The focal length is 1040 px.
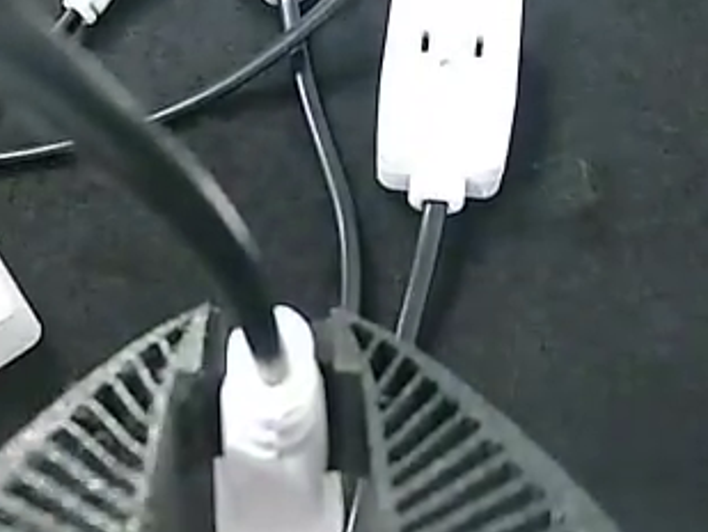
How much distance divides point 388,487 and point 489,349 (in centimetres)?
12.0

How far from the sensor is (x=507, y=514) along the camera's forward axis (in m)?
0.095

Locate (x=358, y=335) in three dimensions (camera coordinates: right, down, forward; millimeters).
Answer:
(1, 9, 128)

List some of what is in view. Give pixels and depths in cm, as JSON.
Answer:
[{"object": "plug", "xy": [269, 466], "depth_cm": 12.1}]

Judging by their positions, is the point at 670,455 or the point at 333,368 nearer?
the point at 333,368

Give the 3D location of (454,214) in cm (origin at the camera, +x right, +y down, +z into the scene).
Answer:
(2.2, -1.1, 23.1)

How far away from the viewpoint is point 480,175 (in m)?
0.220

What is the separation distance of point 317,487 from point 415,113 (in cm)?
11.6

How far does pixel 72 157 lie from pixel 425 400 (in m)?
0.155

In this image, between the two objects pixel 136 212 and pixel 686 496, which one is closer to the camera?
pixel 686 496

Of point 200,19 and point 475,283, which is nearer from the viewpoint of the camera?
point 475,283

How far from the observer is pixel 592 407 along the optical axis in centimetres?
21.1

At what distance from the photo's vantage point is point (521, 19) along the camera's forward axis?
23.0 cm

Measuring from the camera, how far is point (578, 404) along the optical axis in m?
0.211

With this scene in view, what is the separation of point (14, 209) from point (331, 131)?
75 millimetres

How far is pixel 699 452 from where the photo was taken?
206 millimetres

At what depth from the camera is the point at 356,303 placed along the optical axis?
0.218 meters

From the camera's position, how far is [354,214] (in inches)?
8.95
